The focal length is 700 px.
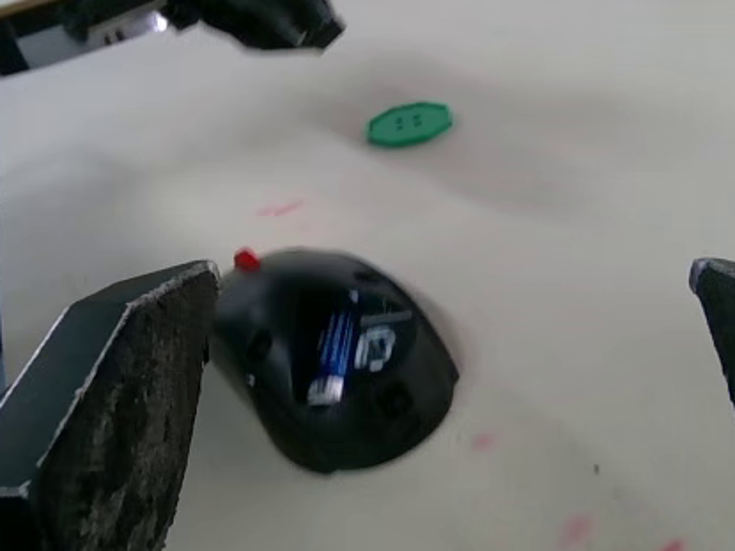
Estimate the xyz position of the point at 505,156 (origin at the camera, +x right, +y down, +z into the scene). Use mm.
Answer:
(64, -56, 321)

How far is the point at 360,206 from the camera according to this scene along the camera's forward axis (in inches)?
12.43

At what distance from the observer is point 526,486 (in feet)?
0.58

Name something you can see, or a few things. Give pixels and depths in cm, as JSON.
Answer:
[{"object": "flat green disc", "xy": [406, 126], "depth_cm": 36.7}, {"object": "battery", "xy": [337, 344], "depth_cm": 20.7}]

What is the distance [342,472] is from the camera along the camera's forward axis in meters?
0.20

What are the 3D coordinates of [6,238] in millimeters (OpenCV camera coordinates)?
(-199, -21, 390)

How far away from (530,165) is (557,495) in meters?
0.17

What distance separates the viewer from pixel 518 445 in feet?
0.62

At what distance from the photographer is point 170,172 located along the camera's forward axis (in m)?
0.41

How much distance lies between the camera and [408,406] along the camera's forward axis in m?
0.20

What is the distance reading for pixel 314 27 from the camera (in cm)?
23.2

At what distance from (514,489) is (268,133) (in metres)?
0.29

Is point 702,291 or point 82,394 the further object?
point 702,291

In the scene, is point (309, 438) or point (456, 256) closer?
point (309, 438)

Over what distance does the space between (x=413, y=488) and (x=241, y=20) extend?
0.17m

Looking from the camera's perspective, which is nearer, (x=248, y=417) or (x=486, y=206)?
(x=248, y=417)

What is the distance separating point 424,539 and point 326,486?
0.110 ft

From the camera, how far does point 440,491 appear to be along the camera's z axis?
18.4 centimetres
